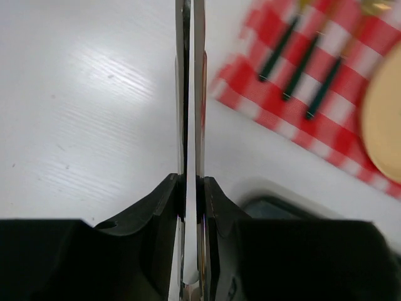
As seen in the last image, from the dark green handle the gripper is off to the left.
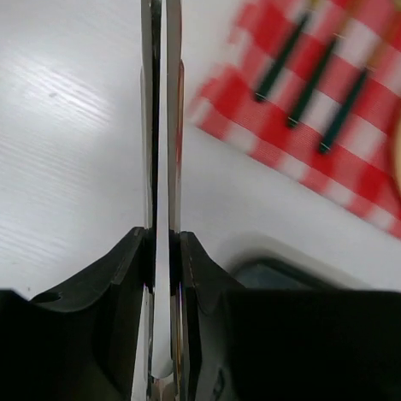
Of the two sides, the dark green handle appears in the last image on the right.
